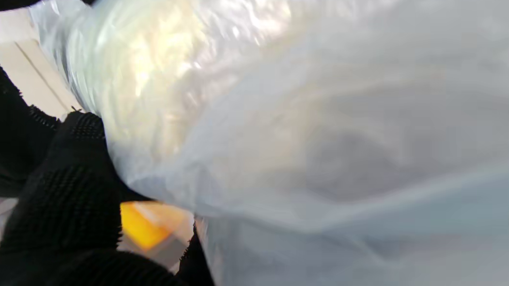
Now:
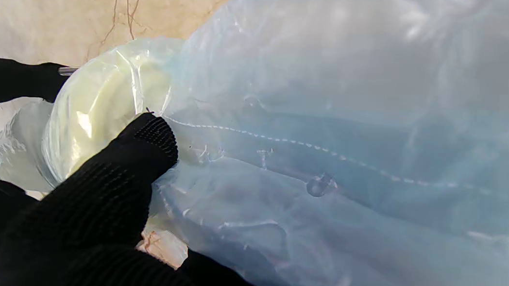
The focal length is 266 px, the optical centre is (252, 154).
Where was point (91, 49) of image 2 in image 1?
out of view
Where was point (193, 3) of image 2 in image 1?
out of view
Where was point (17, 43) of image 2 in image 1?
out of view
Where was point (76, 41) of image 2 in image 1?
out of view
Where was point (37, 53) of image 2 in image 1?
out of view
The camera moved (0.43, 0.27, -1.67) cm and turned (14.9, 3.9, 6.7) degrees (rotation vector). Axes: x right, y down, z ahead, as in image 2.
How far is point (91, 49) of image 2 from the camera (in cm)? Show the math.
Match in image 1: out of view, so can't triangulate
Depth ≈ 21.8 cm
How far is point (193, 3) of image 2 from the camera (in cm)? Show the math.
Match in image 1: out of view, so can't triangulate
Depth ≈ 14.6 cm
